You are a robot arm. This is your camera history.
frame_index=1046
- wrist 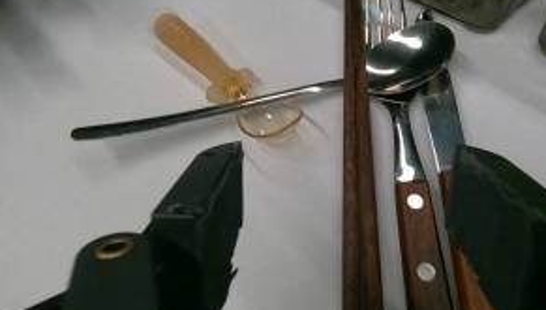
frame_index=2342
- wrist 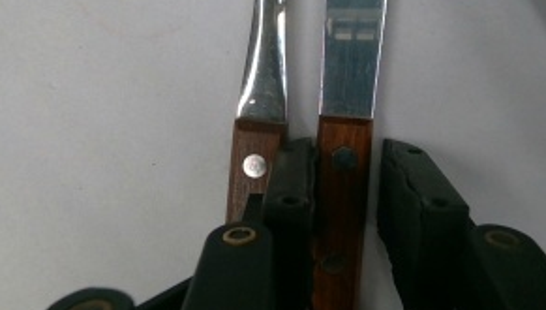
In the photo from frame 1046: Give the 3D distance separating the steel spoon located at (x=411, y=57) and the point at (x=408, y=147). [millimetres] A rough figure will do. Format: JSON {"value_mm": 45}
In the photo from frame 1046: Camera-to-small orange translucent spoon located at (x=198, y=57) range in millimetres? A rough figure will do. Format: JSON {"value_mm": 223}
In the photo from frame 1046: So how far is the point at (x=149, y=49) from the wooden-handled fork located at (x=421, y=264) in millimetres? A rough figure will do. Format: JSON {"value_mm": 199}
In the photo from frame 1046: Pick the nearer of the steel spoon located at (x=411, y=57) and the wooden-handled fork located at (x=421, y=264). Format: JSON {"value": "wooden-handled fork"}
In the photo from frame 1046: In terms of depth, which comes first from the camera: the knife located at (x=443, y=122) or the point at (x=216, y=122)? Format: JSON {"value": "knife located at (x=443, y=122)"}
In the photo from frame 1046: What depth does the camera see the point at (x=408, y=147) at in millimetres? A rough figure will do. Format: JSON {"value_mm": 168}
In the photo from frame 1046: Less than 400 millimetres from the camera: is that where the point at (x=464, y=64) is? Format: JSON {"value": true}
